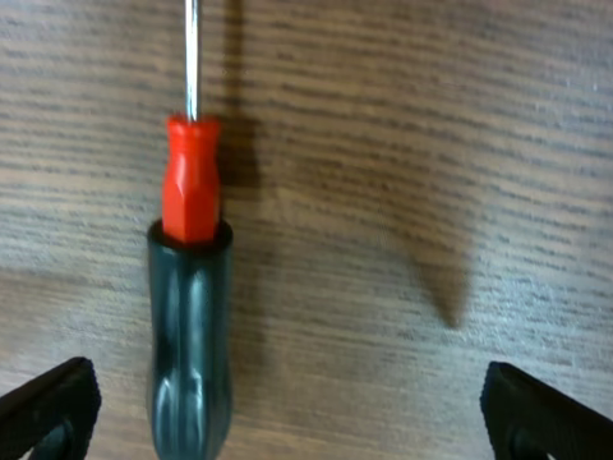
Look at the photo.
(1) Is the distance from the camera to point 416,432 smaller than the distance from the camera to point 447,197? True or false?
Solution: False
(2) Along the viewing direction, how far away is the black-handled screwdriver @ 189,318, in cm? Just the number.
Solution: 8.9
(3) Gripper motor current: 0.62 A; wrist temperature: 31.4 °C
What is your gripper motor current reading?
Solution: 0.62 A
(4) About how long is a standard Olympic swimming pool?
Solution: An Olympic swimming pool is 50 metres long.
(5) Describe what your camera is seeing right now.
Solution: A screwdriver with a red and dark handle and a metal shaft lies on a brown wood-grain surface, with black gripper fingertips at the lower corners and a shadow on the right.
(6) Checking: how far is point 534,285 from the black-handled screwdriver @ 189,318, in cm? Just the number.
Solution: 8.2
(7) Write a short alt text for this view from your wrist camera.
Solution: A screwdriver on a wood-grain surface between two black gripper fingers.
